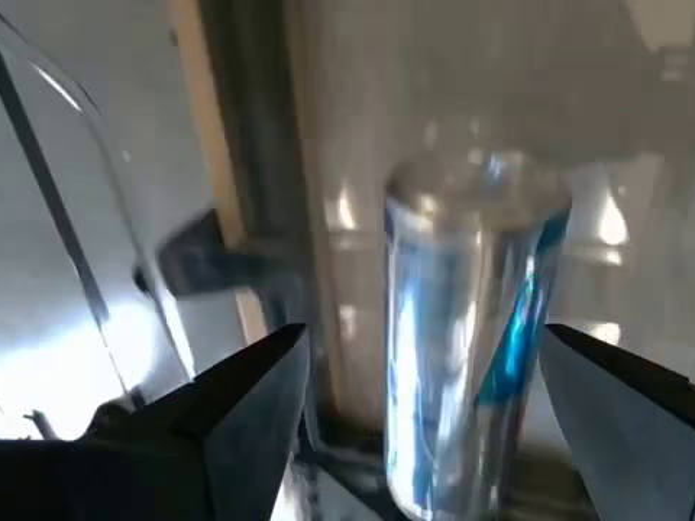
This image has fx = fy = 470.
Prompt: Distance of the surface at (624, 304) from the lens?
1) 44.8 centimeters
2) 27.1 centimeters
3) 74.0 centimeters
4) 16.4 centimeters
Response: 4) 16.4 centimeters

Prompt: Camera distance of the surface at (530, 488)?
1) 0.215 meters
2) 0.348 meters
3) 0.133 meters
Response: 1) 0.215 meters

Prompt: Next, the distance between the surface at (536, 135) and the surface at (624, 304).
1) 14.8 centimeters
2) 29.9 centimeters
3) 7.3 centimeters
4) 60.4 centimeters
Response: 3) 7.3 centimeters

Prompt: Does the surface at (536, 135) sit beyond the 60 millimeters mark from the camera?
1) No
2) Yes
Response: 2) Yes

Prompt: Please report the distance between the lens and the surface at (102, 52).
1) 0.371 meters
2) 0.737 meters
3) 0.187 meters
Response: 3) 0.187 meters

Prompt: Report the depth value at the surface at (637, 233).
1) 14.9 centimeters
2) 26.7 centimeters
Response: 1) 14.9 centimeters

